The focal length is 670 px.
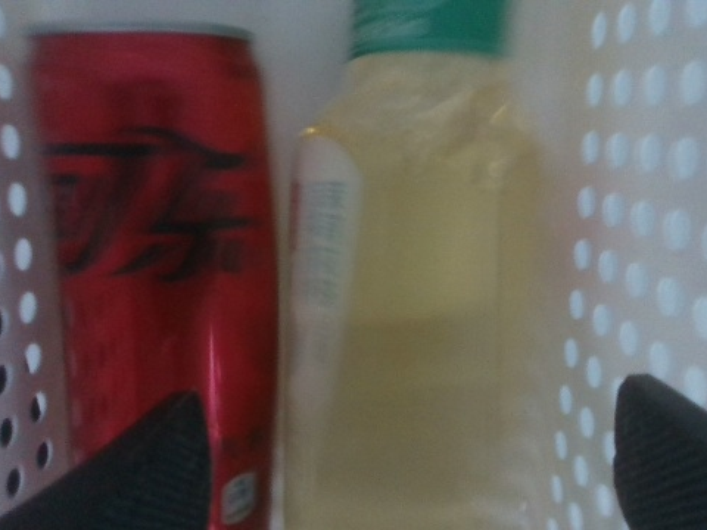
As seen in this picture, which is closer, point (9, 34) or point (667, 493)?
point (667, 493)

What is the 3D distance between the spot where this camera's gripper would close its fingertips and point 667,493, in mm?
42

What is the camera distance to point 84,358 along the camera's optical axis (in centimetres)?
20.2

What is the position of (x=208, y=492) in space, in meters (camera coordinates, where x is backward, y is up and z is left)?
(-0.121, -0.041, 0.026)

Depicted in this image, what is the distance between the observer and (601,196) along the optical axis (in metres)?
0.213

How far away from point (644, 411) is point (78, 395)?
0.164 meters

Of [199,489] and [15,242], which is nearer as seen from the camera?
[199,489]

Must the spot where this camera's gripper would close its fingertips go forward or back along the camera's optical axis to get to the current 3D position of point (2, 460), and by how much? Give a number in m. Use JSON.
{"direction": "forward", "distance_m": 0.086}

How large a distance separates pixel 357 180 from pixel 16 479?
139 mm

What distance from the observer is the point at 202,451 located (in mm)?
119

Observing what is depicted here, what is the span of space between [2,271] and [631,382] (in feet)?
0.566

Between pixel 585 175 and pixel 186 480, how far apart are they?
15.8 centimetres

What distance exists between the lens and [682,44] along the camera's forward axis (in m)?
0.206

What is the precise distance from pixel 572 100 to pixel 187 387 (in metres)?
0.146

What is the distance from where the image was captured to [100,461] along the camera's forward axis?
0.311ft

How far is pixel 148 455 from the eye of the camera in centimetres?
9.7

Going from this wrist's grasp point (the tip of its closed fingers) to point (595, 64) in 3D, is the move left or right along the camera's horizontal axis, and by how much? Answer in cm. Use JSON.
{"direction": "right", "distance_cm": 6.5}

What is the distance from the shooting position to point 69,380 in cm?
21.1

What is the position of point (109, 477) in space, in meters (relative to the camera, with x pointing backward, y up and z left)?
(-0.090, -0.028, 0.032)

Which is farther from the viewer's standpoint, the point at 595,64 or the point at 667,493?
the point at 595,64

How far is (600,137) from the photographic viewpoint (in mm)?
210

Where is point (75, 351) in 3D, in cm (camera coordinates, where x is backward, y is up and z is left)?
(-20.5, -2.6, 8.2)

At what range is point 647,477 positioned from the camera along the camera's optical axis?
105mm

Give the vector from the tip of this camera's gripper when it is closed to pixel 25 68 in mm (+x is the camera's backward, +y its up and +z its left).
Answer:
(-83, 89, 107)
